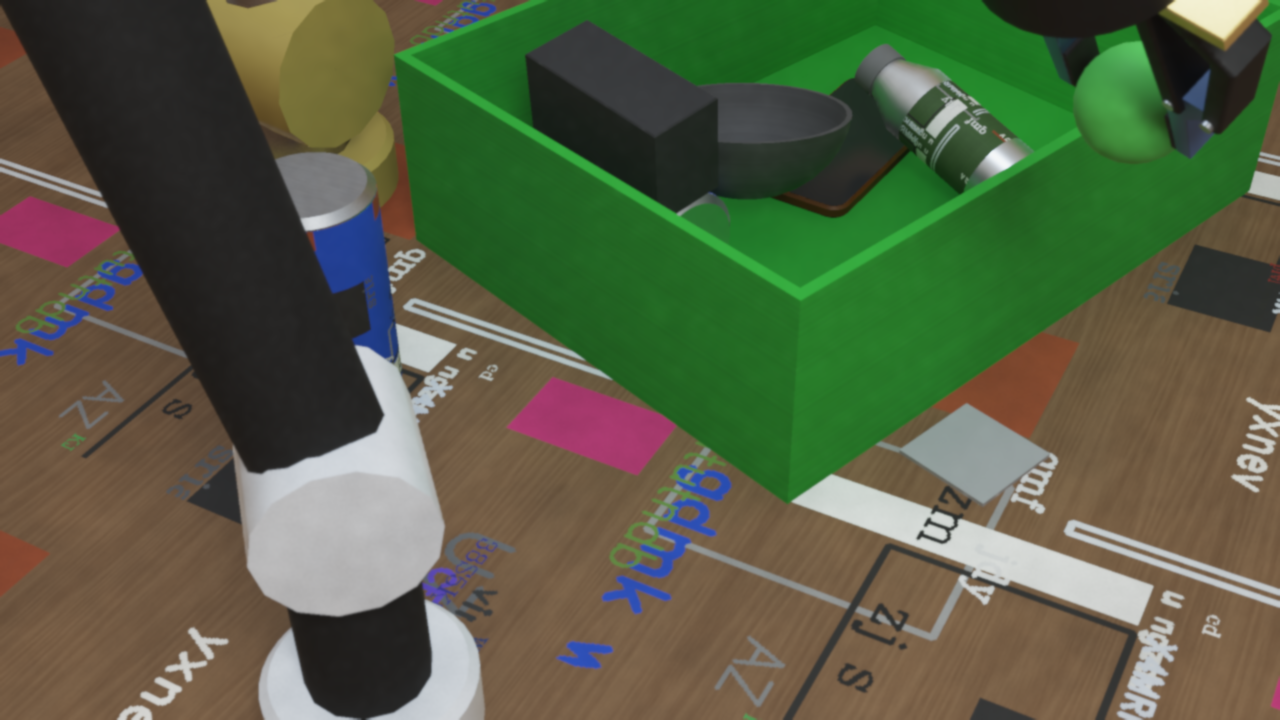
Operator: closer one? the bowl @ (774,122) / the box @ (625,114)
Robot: box
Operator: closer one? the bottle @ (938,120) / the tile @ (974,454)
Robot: tile
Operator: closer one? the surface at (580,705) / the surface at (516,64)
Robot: surface at (580,705)
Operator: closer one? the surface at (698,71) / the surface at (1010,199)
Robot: surface at (1010,199)
